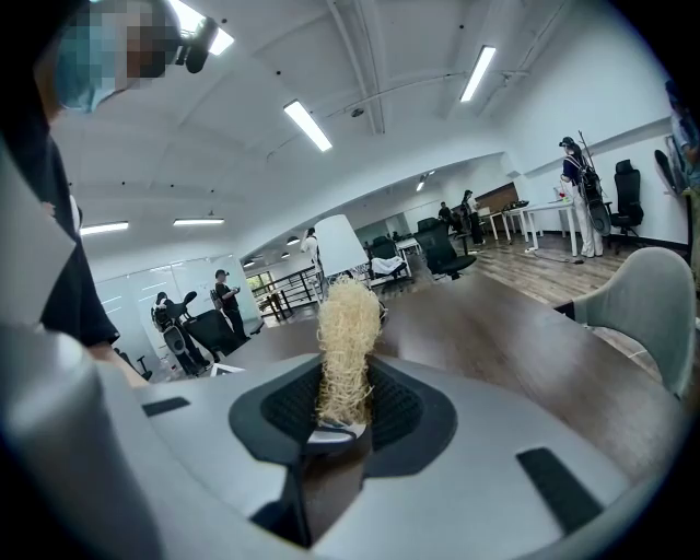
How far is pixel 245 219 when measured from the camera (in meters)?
4.410

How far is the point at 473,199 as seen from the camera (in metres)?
3.913

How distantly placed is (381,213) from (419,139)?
7.640 ft

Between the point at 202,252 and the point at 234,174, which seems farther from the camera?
the point at 202,252

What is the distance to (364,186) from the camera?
11.848 feet

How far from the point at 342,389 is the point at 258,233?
531.7cm

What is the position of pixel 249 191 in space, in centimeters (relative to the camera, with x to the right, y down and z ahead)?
(-281.6, -237.8, 402.3)

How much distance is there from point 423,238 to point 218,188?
4.807 metres

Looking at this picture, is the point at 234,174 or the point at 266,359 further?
the point at 234,174

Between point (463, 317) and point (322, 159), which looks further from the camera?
point (322, 159)

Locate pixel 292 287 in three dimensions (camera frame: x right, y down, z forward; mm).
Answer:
(-1571, 353, 4512)

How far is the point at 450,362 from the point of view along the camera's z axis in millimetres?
268

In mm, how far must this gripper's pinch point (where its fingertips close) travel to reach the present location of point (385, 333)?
404

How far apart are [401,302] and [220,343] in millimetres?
1515

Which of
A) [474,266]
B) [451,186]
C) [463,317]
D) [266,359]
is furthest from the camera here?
[451,186]

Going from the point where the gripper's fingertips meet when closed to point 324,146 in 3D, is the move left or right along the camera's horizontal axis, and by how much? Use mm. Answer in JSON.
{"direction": "left", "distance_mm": 397}

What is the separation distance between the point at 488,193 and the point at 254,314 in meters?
8.253

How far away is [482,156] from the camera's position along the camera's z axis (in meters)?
2.804

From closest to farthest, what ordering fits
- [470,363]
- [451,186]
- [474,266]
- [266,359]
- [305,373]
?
[305,373] → [470,363] → [266,359] → [474,266] → [451,186]

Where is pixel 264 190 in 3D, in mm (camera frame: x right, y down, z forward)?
(-2384, -2386, 4088)

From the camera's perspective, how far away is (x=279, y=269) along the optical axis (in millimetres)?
5134

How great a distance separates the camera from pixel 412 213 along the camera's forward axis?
4731mm

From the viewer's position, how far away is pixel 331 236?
0.507 metres

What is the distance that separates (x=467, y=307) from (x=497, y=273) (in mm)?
2651

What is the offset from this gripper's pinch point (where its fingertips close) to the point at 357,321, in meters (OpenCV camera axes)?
(0.013, -0.024, -0.005)

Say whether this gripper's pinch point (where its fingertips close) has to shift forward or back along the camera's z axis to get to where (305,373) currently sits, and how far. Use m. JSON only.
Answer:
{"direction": "back", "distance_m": 0.029}

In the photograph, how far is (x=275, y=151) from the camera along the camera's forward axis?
9.697 ft
